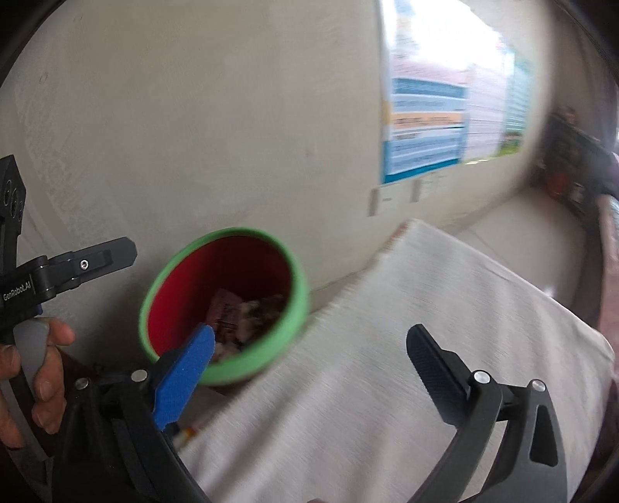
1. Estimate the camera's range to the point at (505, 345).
The camera is 216 millimetres from the point at (505, 345).
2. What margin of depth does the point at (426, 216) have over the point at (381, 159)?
Depth difference is 257 millimetres.
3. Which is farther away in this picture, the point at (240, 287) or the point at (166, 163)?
The point at (240, 287) lies farther out.
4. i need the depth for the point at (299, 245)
Its depth is about 596 millimetres.
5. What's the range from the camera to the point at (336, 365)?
Around 239 millimetres.
